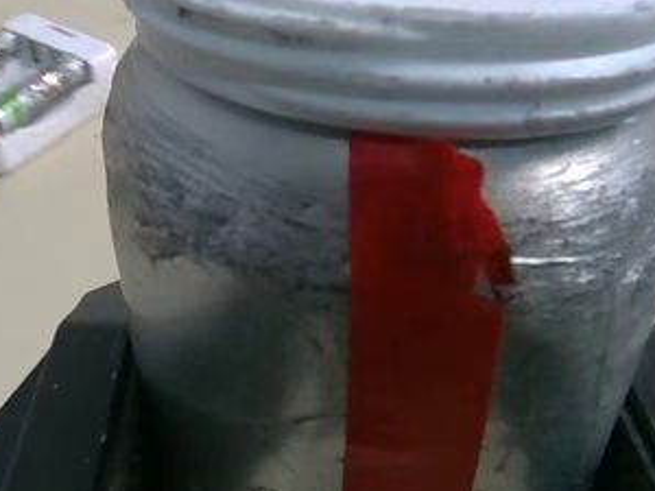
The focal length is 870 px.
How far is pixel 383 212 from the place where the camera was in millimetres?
55

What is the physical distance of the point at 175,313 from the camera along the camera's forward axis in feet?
0.203

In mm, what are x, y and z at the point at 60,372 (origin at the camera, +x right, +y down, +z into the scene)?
(-22, 10, 70)

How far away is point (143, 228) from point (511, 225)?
0.084 feet

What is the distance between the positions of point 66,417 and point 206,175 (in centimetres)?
2.3

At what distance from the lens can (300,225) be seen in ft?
0.182

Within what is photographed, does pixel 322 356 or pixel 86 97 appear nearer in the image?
pixel 322 356

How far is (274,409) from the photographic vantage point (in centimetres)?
6.0

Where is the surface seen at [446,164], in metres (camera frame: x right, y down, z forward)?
(0.007, -0.005, 0.054)

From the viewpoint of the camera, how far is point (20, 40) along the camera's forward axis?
14.33 inches

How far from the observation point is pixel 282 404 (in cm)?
6.0

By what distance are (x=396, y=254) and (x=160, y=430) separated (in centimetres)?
2.7

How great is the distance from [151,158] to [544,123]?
1.04 inches

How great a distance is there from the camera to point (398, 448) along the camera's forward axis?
6.0 centimetres

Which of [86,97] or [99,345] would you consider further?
[86,97]

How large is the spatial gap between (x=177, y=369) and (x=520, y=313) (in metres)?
0.025

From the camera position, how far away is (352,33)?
0.052 metres

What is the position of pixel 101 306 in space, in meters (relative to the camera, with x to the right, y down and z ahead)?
(-0.021, 0.006, 0.078)

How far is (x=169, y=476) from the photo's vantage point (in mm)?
71
